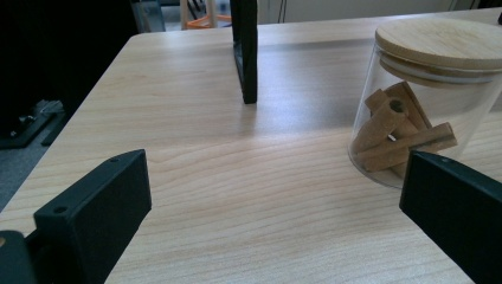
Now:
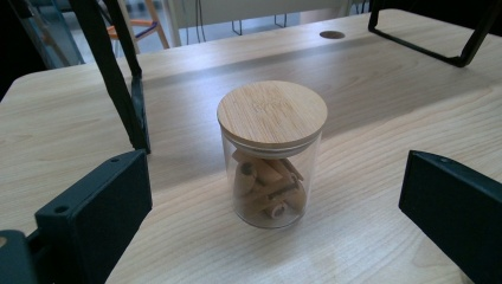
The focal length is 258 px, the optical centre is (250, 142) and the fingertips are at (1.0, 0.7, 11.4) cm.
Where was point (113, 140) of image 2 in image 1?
[217, 88]
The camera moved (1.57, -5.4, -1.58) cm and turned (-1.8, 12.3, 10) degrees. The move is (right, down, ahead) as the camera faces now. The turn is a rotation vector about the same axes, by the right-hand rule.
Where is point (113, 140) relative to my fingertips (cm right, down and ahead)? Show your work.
Same point in image 1: (217, 88)
Lens distortion: small
With the camera's turn undone = (217, 88) rotated by (1.8, -12.3, -10) degrees = (148, 88)
Shift in y = 88 - 140 = -52 px
Pixels from centre = 88 - 142 = -54 px
Depth = (focal length · move down - pixels from centre · move ahead) / shift = (258 · (-5.4) - (-54) · (-1.58)) / (-52) = (-1393.2 - 85.32) / (-52) = -1478.52 / (-52) = 28.4 cm
Right of the camera ≈ -15.2 cm
Down from the camera ≈ -0.3 cm
Offset = (right, down, depth) - fingertips = (-15.2, -0.3, 28.4) - (1.0, 0.7, 11.4) = (-16.2, -1.0, 17.0) cm
Would closing now pinch that exact spot? no
